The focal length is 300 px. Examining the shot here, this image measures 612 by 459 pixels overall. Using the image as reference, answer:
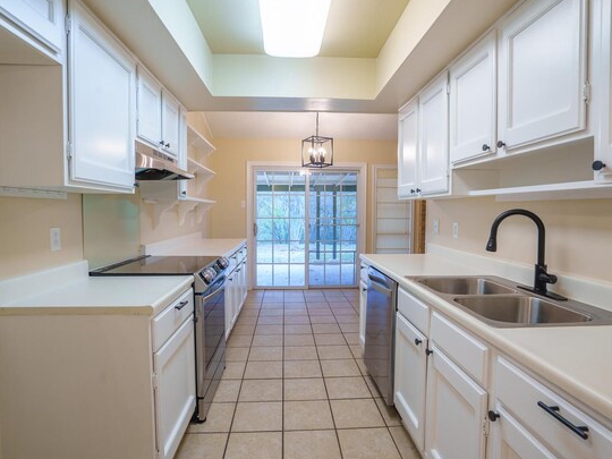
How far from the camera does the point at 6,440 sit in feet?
4.17

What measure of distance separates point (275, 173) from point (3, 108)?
12.6 feet

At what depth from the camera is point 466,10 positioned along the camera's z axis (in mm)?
1427

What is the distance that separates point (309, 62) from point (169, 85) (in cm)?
113

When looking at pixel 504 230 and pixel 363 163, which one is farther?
pixel 363 163

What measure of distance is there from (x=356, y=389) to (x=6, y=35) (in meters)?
2.58

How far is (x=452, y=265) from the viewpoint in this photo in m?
2.21

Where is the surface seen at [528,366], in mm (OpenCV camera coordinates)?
(613, 377, 841)

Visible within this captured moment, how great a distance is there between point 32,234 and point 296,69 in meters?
2.11

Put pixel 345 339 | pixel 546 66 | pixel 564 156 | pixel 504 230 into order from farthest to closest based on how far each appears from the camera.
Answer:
pixel 345 339, pixel 504 230, pixel 564 156, pixel 546 66

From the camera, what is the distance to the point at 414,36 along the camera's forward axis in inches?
69.4

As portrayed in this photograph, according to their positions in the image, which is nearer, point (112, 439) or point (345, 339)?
point (112, 439)

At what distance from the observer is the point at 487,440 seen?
3.39 ft

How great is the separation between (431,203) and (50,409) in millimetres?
2856

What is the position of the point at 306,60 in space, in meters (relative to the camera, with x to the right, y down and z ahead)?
(0.00, -1.40, 2.50)

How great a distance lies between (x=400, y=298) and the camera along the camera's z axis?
180cm

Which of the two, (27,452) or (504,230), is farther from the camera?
(504,230)

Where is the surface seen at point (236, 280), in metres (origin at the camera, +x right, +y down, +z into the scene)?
(-0.76, 0.55, 3.30)

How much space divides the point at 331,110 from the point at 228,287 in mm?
1927

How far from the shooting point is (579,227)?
1357 mm

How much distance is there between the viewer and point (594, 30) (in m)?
1.01

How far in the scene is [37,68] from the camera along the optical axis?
1.18m

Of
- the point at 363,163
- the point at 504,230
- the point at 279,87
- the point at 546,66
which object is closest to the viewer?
the point at 546,66
